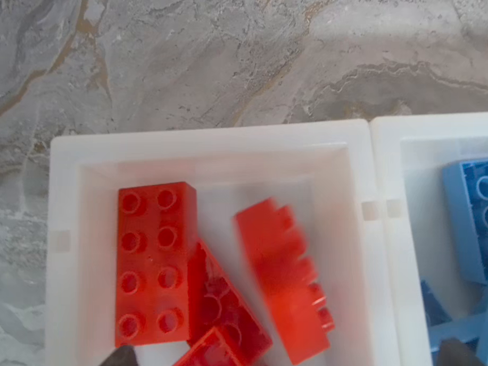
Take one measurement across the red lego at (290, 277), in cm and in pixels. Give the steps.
Real size ≈ 2.6 cm
Edges: (261, 290), (314, 268)
Size in pixels = √((314 - 261)² + (290 - 268)²) = 57 px
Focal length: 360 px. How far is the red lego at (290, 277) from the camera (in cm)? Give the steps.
Distance = focal length · real size / size in pixels = 360 · 2.6 / 57 = 16.4 cm
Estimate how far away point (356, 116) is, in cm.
23.1
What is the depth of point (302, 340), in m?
0.157
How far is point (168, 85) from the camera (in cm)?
21.9
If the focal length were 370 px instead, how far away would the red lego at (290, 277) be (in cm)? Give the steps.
Distance = focal length · real size / size in pixels = 370 · 2.6 / 57 = 16.9 cm
